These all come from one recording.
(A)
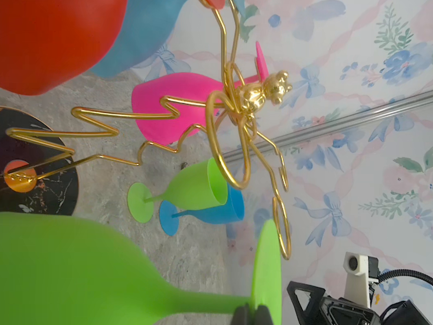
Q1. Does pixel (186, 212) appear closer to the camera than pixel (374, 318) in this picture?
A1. no

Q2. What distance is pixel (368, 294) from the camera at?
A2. about 40.5 cm

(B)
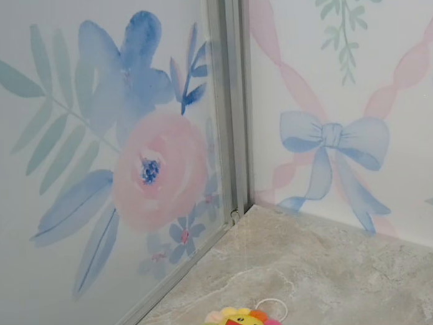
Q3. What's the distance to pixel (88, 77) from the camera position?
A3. about 40.2 cm

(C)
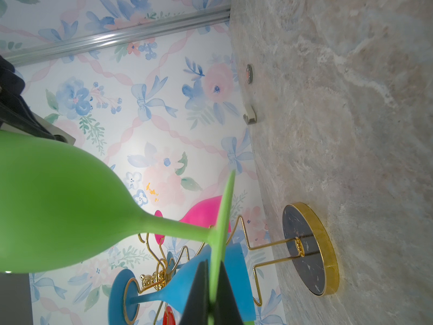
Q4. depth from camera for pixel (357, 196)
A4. about 22.2 cm

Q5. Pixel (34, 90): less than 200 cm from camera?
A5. yes

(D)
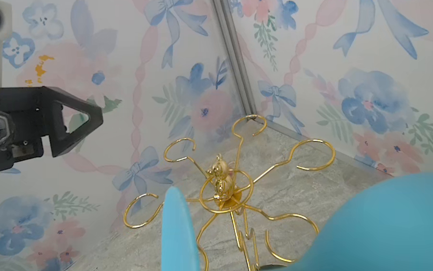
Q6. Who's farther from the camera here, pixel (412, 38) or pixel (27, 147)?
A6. pixel (412, 38)

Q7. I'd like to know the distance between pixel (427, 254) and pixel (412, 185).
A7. about 2.9 cm

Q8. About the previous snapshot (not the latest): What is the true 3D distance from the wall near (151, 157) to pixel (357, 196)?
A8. about 64.7 cm

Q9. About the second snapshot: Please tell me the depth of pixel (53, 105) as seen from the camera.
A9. about 37.9 cm

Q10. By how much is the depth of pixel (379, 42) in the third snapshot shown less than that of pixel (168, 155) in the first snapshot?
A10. 52.7 cm

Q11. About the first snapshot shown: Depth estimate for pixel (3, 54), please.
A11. about 19.0 cm

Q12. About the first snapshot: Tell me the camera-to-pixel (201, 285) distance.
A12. about 68.8 cm

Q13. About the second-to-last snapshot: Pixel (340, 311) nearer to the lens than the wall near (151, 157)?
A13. yes

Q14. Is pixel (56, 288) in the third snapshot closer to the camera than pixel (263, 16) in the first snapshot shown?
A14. no

